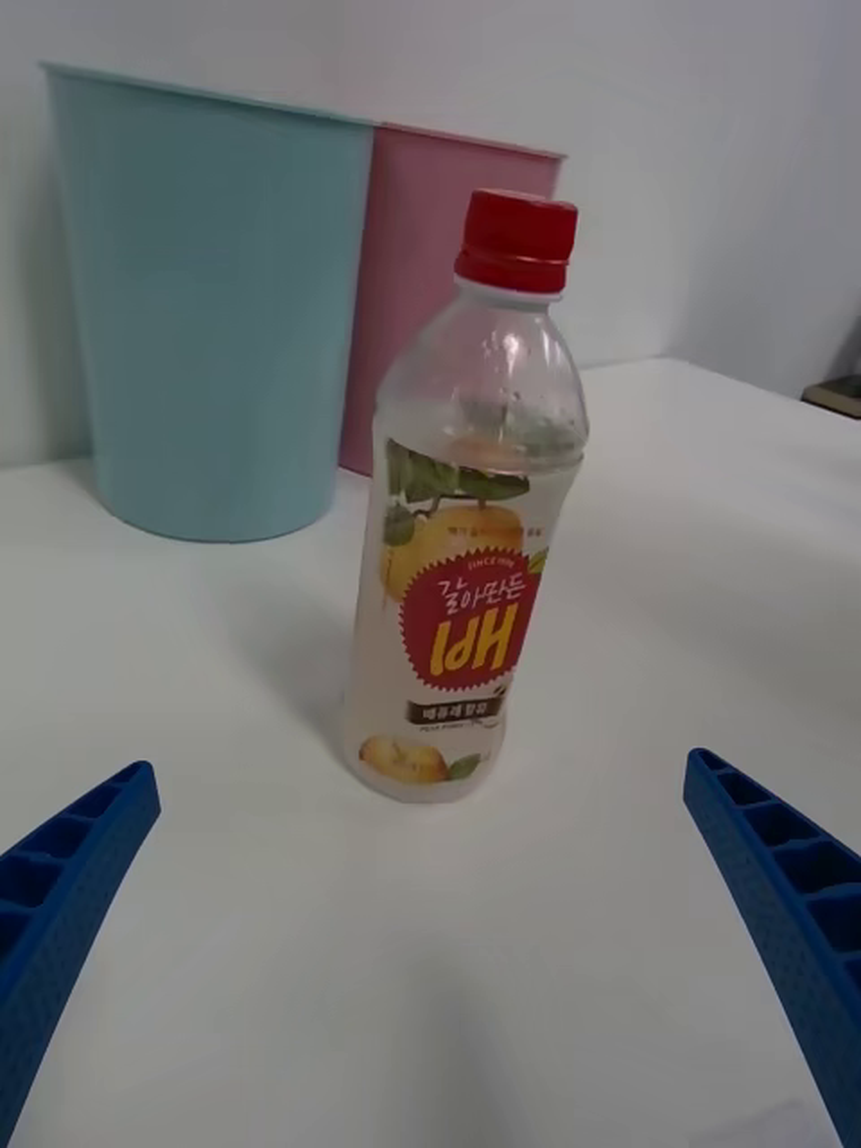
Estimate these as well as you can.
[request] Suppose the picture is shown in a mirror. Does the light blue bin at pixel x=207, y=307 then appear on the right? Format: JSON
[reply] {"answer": "yes"}
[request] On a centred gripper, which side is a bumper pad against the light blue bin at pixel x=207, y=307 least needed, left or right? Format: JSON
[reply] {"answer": "right"}
